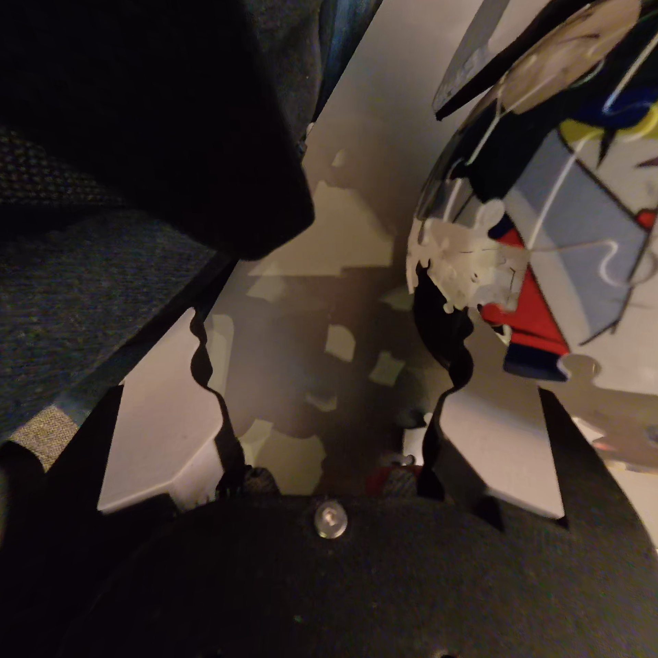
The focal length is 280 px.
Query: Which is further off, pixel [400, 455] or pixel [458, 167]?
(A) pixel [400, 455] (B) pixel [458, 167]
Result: A
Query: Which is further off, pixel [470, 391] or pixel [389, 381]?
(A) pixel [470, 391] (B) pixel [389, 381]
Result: B
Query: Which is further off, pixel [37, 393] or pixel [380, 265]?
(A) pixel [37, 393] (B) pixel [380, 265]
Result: B
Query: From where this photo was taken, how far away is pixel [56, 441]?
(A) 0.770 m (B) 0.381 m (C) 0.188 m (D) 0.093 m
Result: A
